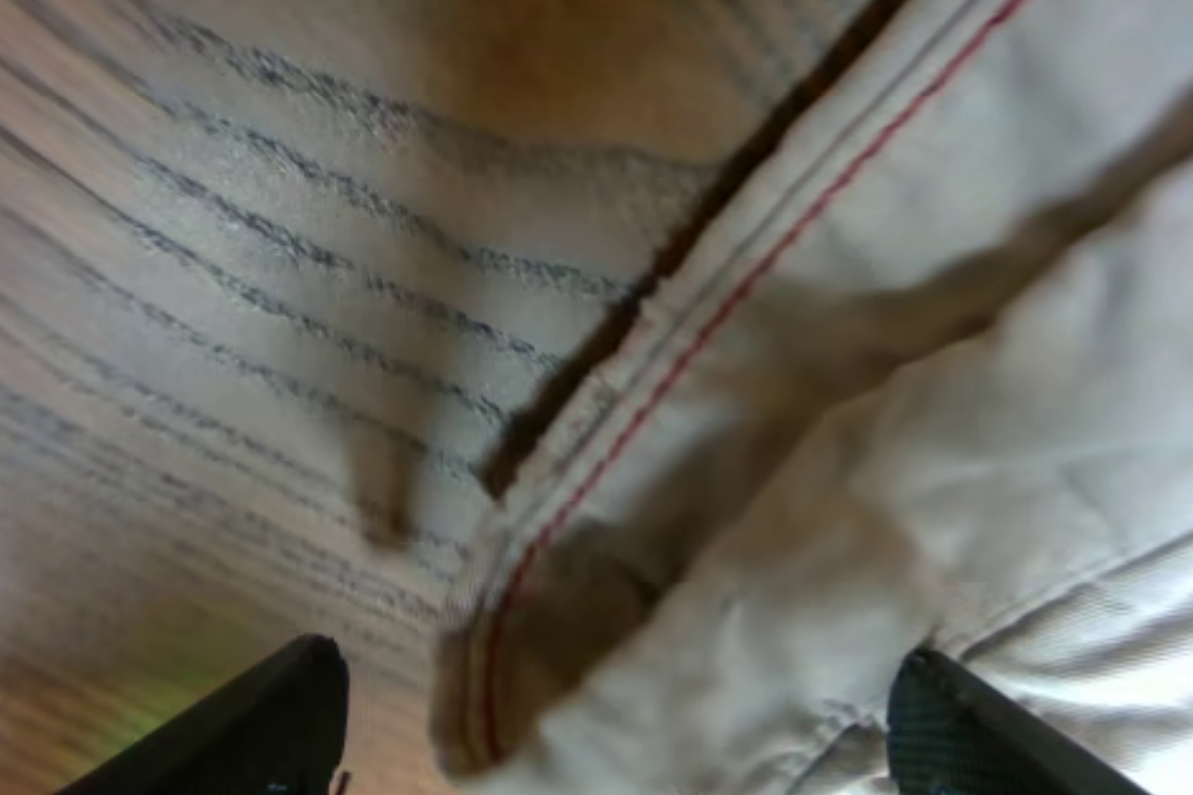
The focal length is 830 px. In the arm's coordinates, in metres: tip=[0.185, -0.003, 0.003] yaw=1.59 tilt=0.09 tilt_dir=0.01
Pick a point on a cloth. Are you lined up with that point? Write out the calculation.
Cloth: at (1011, 391)
Spot straight below the gripper: (617, 683)
Error right in the picture ≈ 0.036 m
Error up in the picture ≈ 0.039 m
Picture right, in the arm's axes = (cos(yaw), sin(yaw)) = (cos(1.59), sin(1.59)) = (-0.019, 1.000)
Picture up, in the arm's axes = (-sin(yaw), cos(yaw)) = (-1.000, -0.019)
Move = error right × picture right + error up × picture up = 0.036 × (-0.019, 1.000) + 0.039 × (-1.000, -0.019) = (-0.040, 0.035) m
Goal = tip + move = (0.185, -0.003) + (-0.040, 0.035) = (0.145, 0.032) m
Length of the move = √((-0.040)² + 0.035²) = 0.053 m
Lined up (within 0.02 m)? 0.053 ≥ 0.02, so no
